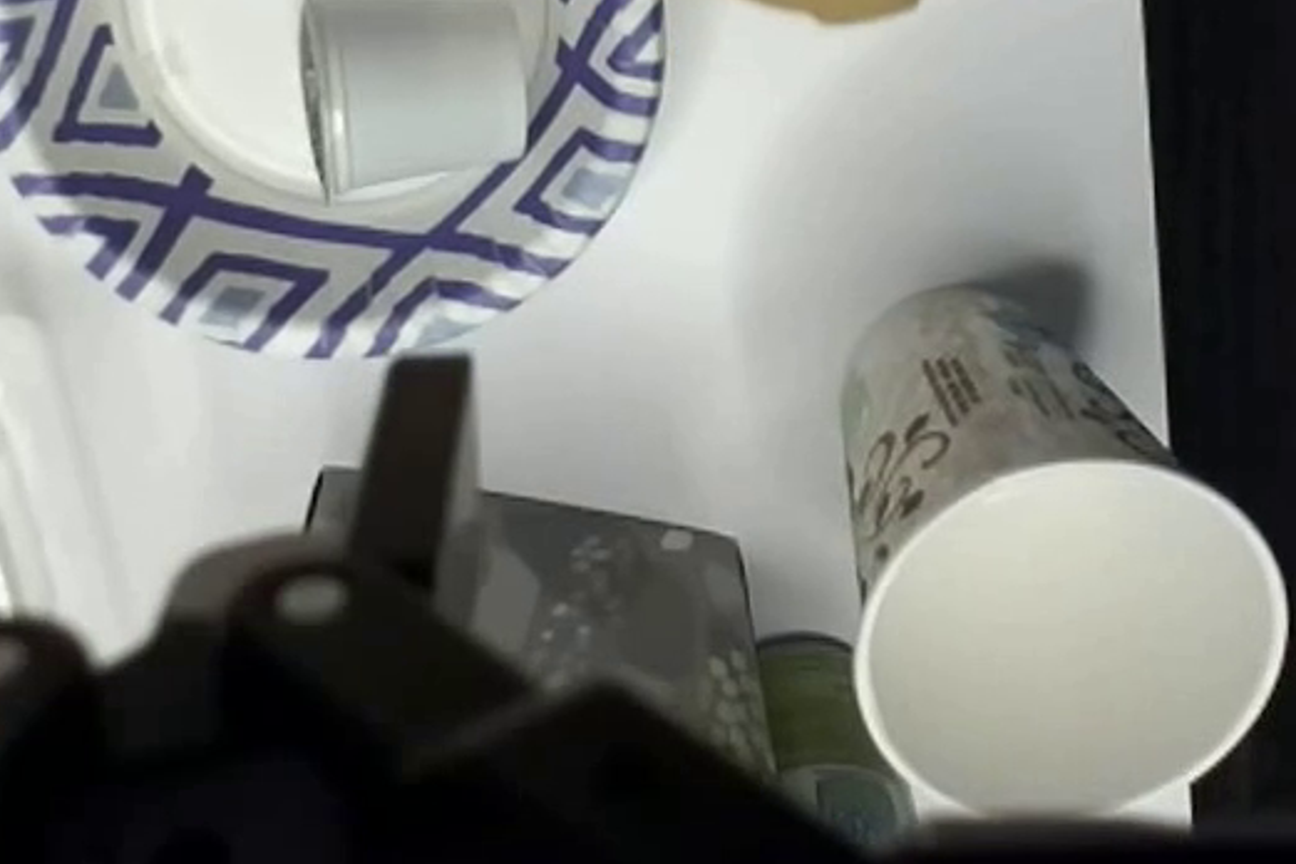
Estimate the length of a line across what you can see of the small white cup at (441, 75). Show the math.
Actual size ≈ 4.9 cm
Opposite edges: (304, 83), (532, 70)
Size in pixels = √((532 - 304)² + (83 - 70)²) = 228 px
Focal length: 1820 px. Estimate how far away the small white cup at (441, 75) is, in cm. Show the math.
Distance = focal length × actual size / size in pixels = 1820 × 4.9 / 228 = 39.1 cm
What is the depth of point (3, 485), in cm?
46.6
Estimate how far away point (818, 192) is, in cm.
45.8
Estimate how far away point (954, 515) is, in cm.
35.9
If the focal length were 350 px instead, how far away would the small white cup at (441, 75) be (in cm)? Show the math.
Distance = focal length × actual size / size in pixels = 350 × 4.9 / 228 = 7.5 cm
